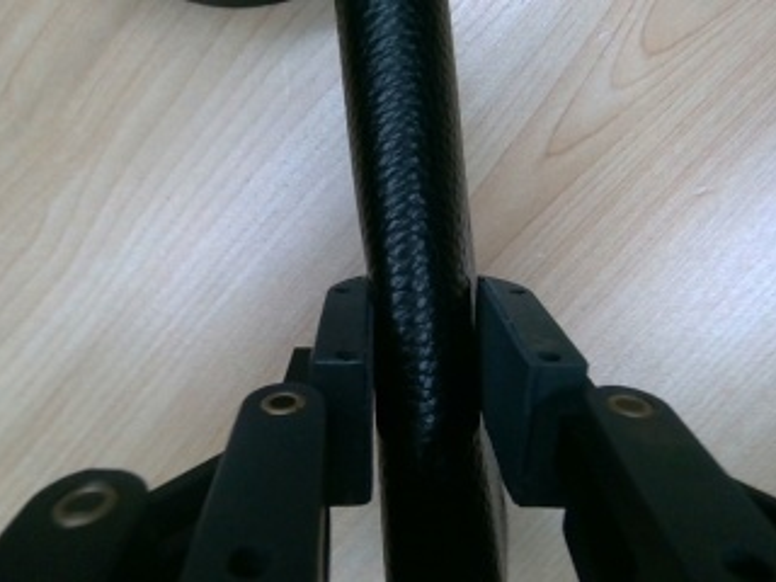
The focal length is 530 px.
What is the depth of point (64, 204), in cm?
20.1
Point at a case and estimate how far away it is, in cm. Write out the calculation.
Position in the image: (401, 146)
Endpoints: (371, 295), (477, 285)
Size in the image = sqrt((477 - 371)^2 + (295 - 285)^2) = 106 px
True size: about 2.1 cm
Distance from the camera = focal length * true size / size in the image = 530 * 2.1 / 106 = 10.5 cm
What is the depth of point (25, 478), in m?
0.199
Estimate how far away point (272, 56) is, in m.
0.192
